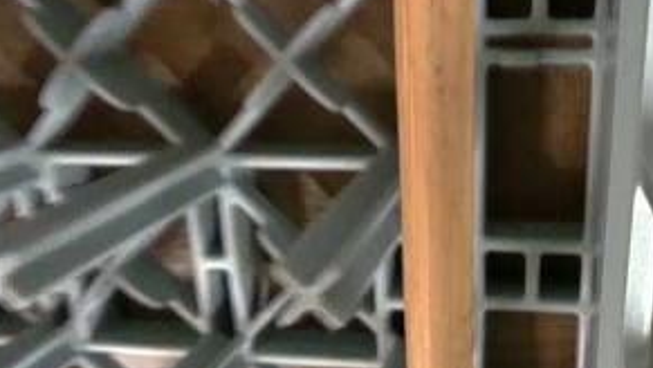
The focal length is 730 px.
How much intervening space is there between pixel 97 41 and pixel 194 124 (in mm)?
29

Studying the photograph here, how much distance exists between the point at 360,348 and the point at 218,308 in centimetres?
4.2

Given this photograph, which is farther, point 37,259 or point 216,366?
point 216,366

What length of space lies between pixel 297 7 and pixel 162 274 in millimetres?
83

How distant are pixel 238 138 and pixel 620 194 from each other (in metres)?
0.102

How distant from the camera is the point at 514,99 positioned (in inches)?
6.85

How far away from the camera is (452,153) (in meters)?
0.077

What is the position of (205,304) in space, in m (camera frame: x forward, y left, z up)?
(0.207, 0.032, -0.033)

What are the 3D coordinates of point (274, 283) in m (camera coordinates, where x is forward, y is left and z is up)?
(0.206, 0.014, -0.028)

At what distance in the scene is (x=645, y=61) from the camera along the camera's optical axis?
0.112 m

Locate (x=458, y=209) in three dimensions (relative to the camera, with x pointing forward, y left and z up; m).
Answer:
(0.078, -0.014, -0.003)

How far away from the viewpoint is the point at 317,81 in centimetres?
18.2

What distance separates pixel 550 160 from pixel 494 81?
0.023 metres

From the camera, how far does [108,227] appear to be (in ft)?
0.491

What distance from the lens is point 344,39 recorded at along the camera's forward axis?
184 mm

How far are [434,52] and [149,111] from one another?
0.133 meters

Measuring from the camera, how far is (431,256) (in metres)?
0.078

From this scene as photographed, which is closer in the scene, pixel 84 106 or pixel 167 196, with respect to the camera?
pixel 167 196

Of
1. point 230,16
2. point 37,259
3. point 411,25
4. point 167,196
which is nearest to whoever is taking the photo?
point 411,25

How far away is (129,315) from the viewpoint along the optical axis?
0.225 meters

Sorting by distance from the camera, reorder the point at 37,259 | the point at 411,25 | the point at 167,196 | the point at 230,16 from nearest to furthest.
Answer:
the point at 411,25 < the point at 37,259 < the point at 167,196 < the point at 230,16

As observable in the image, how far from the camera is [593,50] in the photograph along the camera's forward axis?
159 millimetres
